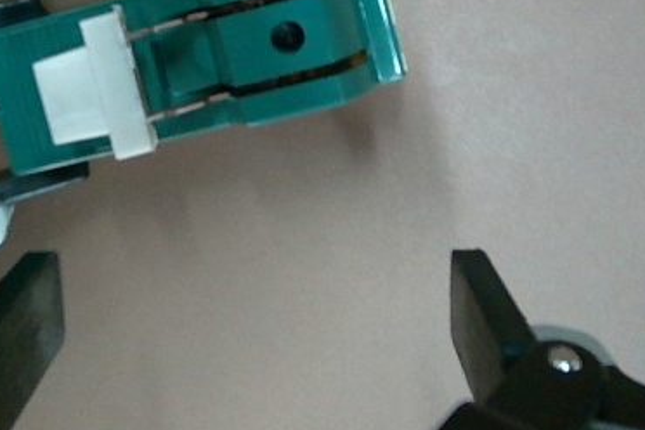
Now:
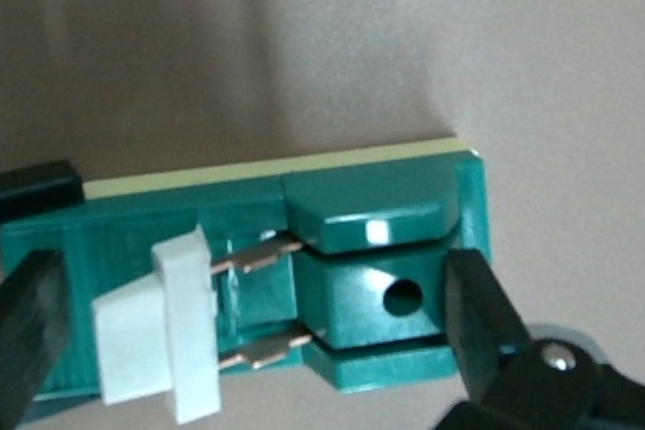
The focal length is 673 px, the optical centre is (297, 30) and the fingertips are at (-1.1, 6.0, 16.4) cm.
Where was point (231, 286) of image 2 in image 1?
[159, 59]
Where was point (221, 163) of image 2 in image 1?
out of view
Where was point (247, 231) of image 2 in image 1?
[167, 14]
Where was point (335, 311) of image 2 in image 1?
[233, 54]
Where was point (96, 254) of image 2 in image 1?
[51, 46]
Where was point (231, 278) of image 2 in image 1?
[157, 51]
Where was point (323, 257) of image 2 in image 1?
[221, 15]
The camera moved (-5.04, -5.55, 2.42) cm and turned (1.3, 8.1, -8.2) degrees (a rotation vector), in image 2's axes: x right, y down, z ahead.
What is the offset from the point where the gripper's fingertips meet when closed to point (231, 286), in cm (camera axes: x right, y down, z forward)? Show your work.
In image 1: (159, 59)
Lens distortion: small
With the camera's turn undone = (159, 59) rotated by (-1.3, -8.1, 8.2) degrees = (52, 48)
Parallax in y = 48 - 286 = -238 px
Pixels from centre = 48 - 30 = 18 px
Depth = (focal length * move down - pixels from centre * move ahead) / parallax = (673 * (-5.55) - 18 * 2.42) / (-238) = (-3735.15 - 43.56) / (-238) = -3778.71 / (-238) = 15.9 cm
Right of the camera = (x - centre x) * depth / focal length = (231 - 297) * 15.9 / 673 = -1.6 cm
Down from the camera = (y - centre y) * depth / focal length = (286 - 30) * 15.9 / 673 = 6.0 cm
From the fingertips = (right, down, depth) - fingertips = (-1.6, 6.0, 15.9) - (-1.1, 6.0, 16.4) = (-0.5, 0.0, -0.5) cm
Is that point where the fingertips would close? yes
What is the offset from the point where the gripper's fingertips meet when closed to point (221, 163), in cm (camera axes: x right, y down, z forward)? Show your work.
In image 1: out of view, so can't triangulate
Depth ~ 18.8 cm
Right of the camera = (x - centre x) * depth / focal length = (221 - 297) * 18.8 / 673 = -2.1 cm
Down from the camera = (y - centre y) * depth / focal length = (163 - 30) * 18.8 / 673 = 3.7 cm
From the fingertips = (right, down, depth) - fingertips = (-2.1, 3.7, 18.8) - (-1.1, 6.0, 16.4) = (-1.0, -2.3, 2.4) cm
Is that point where the fingertips would close? no
